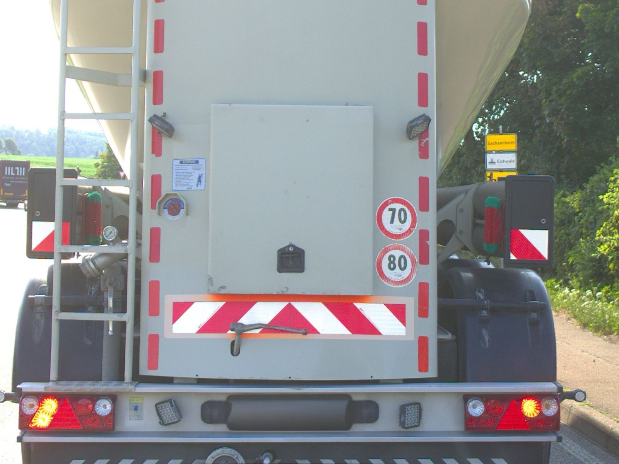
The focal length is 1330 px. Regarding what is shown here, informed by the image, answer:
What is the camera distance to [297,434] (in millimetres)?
5882

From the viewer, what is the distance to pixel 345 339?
585 cm

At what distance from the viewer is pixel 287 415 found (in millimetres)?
5868

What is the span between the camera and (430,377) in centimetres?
592

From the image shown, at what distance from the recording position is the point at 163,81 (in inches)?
241

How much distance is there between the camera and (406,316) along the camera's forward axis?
5956mm

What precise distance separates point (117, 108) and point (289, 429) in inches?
82.1

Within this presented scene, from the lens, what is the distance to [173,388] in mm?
5901

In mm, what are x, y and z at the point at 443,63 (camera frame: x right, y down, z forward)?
(638, -794, 6299)

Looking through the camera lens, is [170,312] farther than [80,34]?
No

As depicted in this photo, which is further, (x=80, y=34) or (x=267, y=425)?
(x=80, y=34)

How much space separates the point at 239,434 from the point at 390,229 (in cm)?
113

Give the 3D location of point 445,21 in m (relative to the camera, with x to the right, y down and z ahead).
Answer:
(0.63, -0.97, 6.19)

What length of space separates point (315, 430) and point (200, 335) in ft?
2.17

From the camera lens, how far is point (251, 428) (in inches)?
235

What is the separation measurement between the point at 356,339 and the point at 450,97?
1.55 meters

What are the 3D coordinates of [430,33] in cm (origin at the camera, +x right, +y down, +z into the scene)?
(56, -91, 614)

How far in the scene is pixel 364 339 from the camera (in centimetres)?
586

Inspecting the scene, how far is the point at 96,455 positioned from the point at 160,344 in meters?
0.56

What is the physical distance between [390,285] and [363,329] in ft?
0.78
